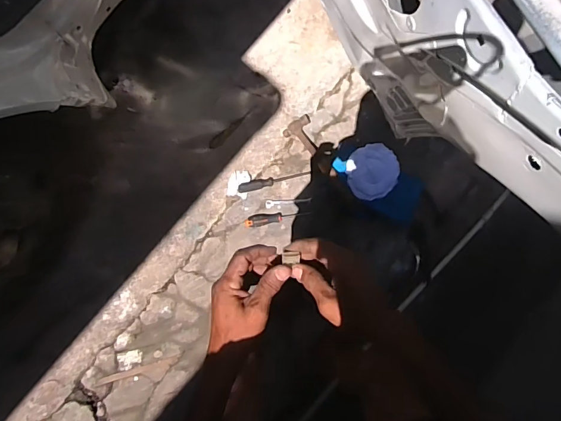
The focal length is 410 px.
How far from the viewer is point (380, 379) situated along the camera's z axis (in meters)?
1.286

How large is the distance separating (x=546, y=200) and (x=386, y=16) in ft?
0.854

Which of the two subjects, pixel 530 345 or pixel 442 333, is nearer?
pixel 530 345

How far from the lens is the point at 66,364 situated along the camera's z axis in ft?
3.863

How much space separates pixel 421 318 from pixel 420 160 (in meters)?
0.511

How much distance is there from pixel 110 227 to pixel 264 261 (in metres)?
0.857

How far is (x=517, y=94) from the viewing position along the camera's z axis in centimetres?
32.0

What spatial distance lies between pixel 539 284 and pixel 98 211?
4.248ft

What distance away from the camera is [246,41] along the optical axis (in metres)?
1.249

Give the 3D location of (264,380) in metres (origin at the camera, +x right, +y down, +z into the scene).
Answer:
(-0.046, 0.505, 1.219)

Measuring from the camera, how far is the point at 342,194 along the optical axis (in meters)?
1.257

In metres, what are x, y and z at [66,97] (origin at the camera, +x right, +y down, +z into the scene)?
(-0.300, -0.160, 0.573)

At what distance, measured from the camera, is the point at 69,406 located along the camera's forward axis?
1.163 m

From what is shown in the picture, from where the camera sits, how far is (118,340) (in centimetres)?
119.1

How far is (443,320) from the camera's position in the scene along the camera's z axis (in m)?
1.297

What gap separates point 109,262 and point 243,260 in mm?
899

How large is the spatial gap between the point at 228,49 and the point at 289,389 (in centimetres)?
105.1

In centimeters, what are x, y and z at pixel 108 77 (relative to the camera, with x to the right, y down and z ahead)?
(-50.4, -39.2, 119.2)

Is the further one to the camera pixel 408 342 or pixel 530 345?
pixel 408 342

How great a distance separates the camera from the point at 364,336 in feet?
4.287
